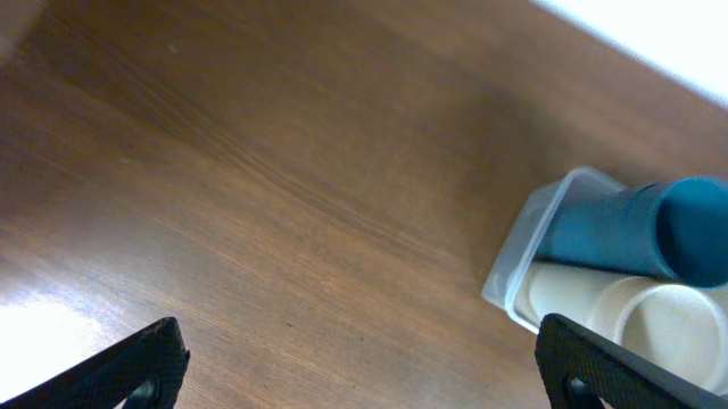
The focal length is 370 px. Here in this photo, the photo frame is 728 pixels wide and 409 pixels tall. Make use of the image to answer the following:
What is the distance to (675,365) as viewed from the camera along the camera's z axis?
0.31 meters

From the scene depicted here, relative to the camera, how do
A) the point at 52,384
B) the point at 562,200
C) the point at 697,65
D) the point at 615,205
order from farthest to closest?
the point at 697,65 > the point at 562,200 > the point at 615,205 > the point at 52,384

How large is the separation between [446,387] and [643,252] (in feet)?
0.92

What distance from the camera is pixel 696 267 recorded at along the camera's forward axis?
1.024 feet

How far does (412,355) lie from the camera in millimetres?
463

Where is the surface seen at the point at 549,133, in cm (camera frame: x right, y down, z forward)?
(25.8, -9.9, 51.1)

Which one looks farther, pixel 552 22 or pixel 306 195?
pixel 552 22

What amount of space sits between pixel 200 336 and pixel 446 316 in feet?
1.00

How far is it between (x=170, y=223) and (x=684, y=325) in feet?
1.75

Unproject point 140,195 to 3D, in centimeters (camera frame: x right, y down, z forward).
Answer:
(-27.8, -1.1, 45.5)

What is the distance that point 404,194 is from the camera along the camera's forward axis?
48.4 cm

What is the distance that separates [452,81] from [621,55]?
0.858 feet

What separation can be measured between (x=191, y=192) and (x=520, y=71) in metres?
0.47

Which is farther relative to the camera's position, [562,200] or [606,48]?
[606,48]

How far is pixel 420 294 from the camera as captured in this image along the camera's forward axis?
0.47m

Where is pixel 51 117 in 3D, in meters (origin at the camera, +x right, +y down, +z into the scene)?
(-0.391, -0.109, 0.457)

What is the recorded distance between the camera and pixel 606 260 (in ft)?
1.12

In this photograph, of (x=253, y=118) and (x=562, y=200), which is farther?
(x=253, y=118)

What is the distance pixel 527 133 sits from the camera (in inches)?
19.99

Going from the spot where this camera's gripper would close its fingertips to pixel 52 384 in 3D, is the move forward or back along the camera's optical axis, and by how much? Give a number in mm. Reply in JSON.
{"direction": "back", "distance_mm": 33}

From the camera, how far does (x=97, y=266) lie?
1.450 feet

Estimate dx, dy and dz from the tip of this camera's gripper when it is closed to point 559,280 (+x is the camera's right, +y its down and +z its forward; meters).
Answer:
(0.200, 0.044, 0.281)

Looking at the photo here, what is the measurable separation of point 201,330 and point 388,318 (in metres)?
0.23

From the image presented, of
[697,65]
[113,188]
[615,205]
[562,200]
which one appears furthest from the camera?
[697,65]

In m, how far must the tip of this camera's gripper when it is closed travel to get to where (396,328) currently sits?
0.39

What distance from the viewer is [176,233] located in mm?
454

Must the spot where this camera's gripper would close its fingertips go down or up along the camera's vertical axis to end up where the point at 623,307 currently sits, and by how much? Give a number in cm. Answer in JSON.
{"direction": "down", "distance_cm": 4.5}
